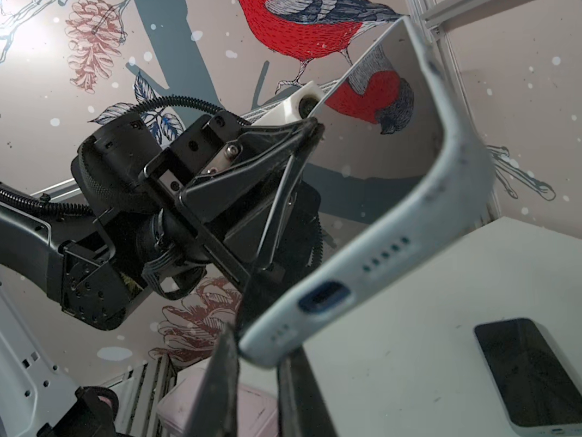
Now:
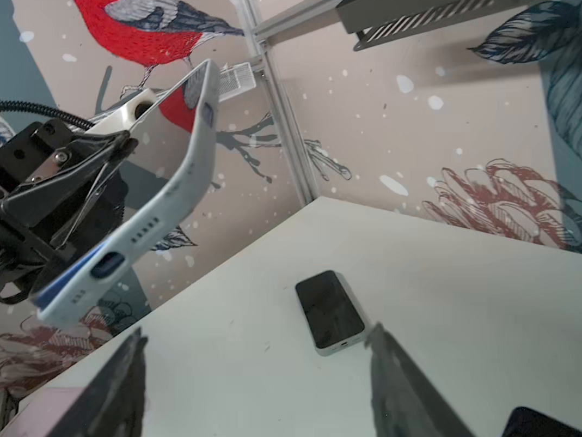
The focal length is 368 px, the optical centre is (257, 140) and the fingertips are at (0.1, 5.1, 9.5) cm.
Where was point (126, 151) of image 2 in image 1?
[313, 141]
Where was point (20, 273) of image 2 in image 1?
[182, 269]
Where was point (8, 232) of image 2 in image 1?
[181, 226]
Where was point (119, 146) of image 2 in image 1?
[308, 134]
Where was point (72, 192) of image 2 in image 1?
[249, 188]
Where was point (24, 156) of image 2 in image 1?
[197, 148]
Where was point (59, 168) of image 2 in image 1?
[233, 161]
